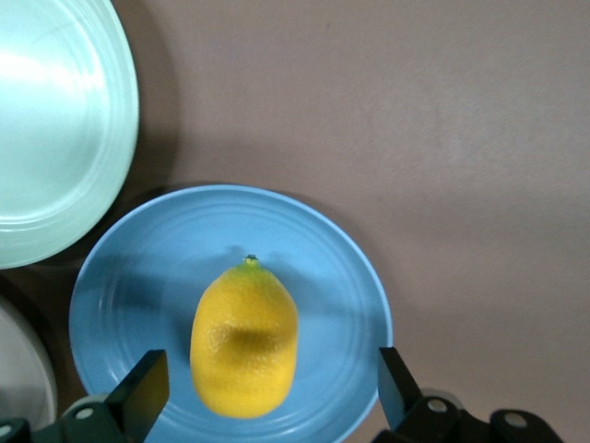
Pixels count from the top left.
In inches, what is the displacement from the camera's optical center to the lemon? Use the axes x forward, y left, z up.
(7.0, 1.0, -2.4)
